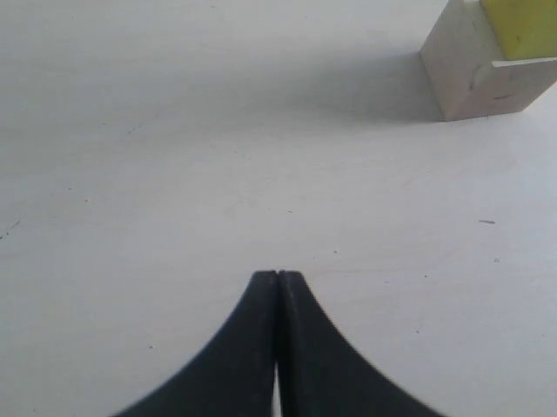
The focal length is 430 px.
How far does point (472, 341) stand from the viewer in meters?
0.33

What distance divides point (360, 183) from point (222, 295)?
0.15 m

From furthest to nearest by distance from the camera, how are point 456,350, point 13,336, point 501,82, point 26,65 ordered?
point 26,65, point 501,82, point 456,350, point 13,336

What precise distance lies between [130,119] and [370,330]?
26.1 cm

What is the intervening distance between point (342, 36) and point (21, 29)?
29.7 centimetres

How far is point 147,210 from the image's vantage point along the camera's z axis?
0.34 metres

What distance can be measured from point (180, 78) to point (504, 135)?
29.9cm

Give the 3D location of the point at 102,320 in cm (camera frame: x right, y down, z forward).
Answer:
(-12.5, 9.4, 30.9)

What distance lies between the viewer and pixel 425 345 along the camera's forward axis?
0.32 meters

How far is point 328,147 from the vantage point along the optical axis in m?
0.38

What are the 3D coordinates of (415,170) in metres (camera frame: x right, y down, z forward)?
(0.120, -0.016, 0.374)

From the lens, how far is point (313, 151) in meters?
0.37

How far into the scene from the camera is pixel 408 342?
1.051ft

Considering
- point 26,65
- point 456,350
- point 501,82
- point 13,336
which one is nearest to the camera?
point 13,336

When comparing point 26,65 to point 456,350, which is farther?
point 26,65

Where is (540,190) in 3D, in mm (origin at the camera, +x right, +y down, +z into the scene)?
(229, 1, 377)

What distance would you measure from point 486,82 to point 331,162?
0.446 ft

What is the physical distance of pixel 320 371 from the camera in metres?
0.07

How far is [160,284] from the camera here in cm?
32.1

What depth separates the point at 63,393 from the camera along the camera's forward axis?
0.29m

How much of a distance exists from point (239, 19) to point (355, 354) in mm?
395

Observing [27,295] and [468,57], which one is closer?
[27,295]

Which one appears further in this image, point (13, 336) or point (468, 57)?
point (468, 57)
